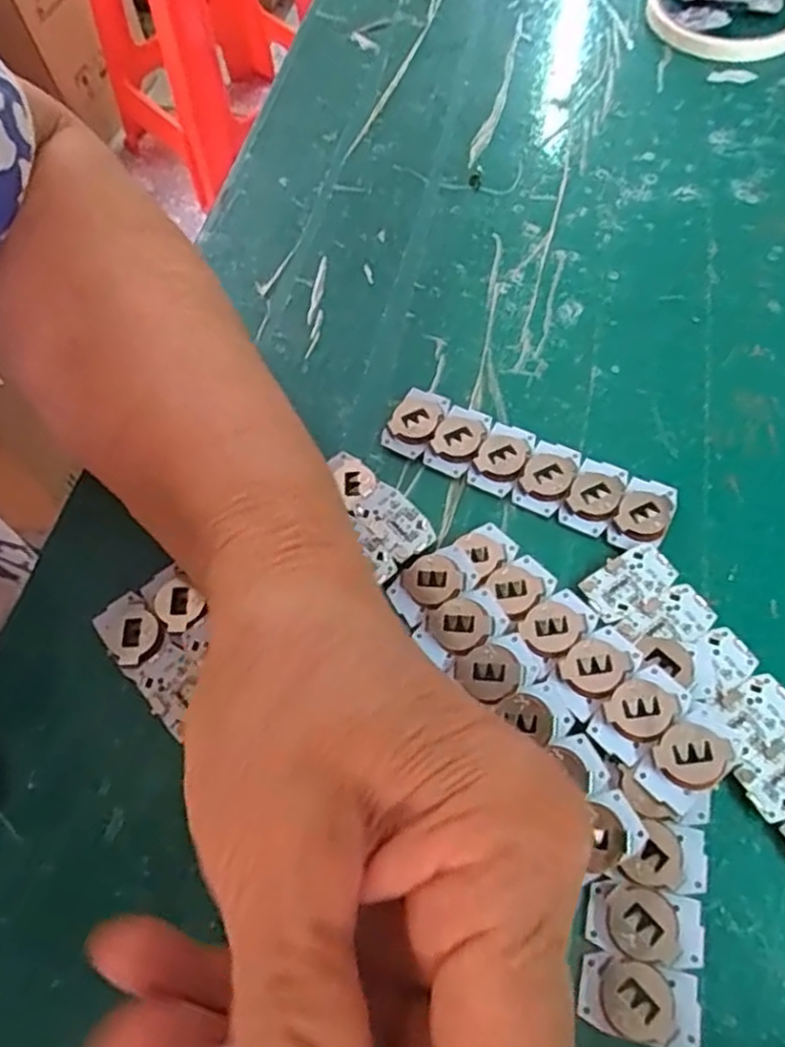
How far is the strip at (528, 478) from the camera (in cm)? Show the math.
Opposite edges: (389, 417), (670, 529)
True size ≈ 11.1 cm
Size in the image = √((670 − 389)² + (529 − 417)²) = 302 px
Focal length ≈ 720 px
Depth = focal length × true size ÷ size in the image = 720 × 11.1 ÷ 302 = 26.5 cm
